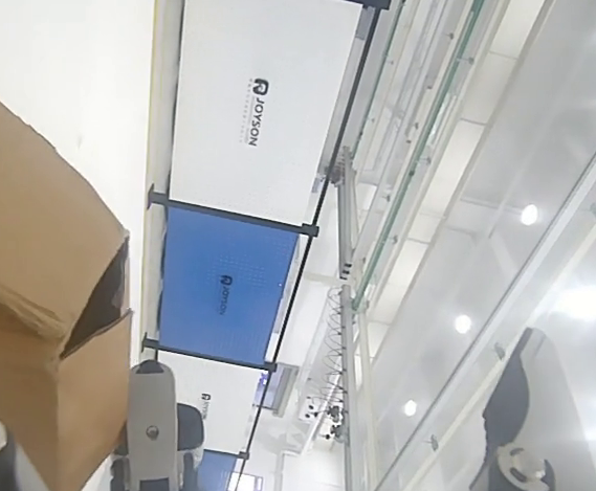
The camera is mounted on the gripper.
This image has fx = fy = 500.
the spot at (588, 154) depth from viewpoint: 471.9 cm
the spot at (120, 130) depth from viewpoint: 45.0 cm
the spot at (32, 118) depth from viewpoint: 27.9 cm
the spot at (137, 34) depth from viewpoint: 44.6 cm
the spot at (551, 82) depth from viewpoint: 518.9 cm
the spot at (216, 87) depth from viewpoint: 307.9 cm
